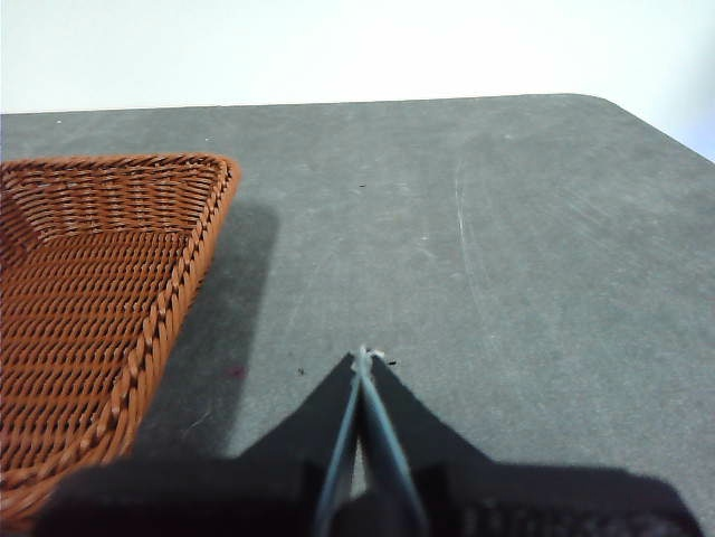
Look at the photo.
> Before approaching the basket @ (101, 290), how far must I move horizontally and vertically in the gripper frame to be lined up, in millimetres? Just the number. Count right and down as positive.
(-177, 64)
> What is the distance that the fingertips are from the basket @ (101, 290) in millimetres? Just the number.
271
